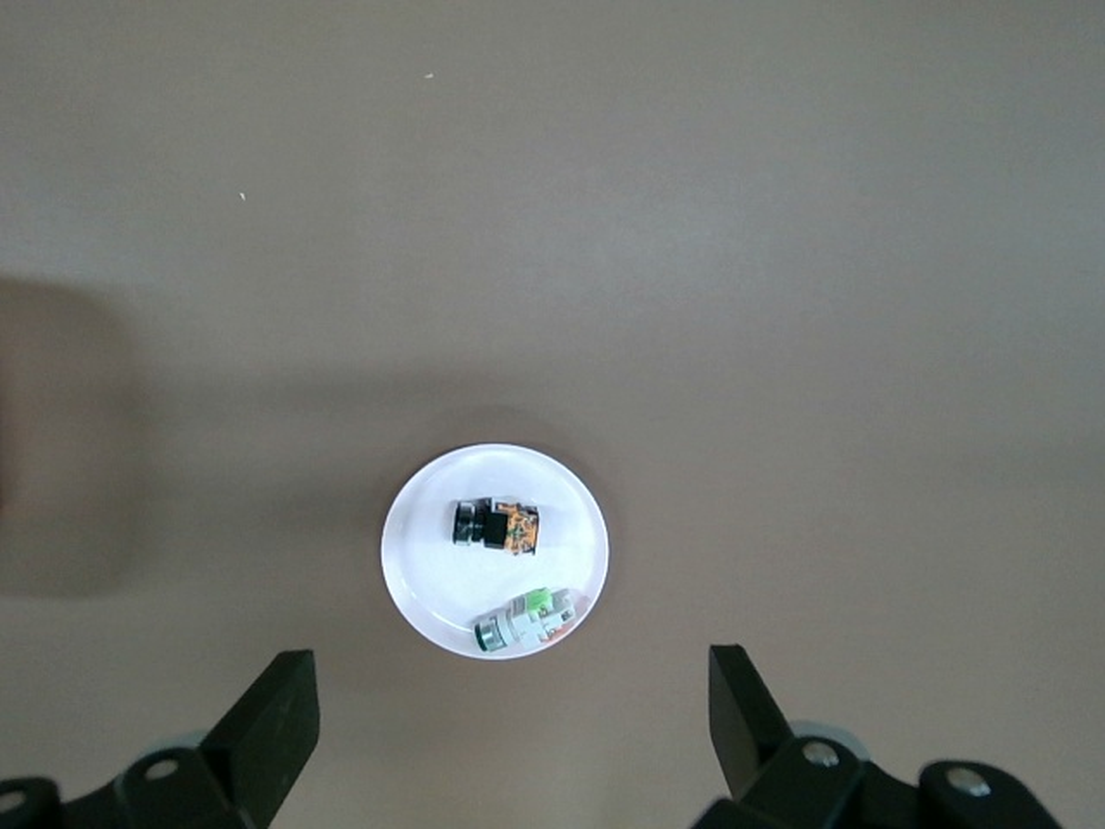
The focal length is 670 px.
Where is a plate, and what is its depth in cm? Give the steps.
Pixel: (442, 582)
Edge pixels: (382, 551), (606, 551)
Size in the image = 606 − 382 = 224 px
Physical size ≈ 18.3 cm
Depth = focal length × physical size ÷ size in the image = 670 × 18.3 ÷ 224 = 54.7 cm
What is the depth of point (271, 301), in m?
0.52
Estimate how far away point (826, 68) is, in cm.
50.7
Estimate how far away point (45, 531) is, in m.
0.54
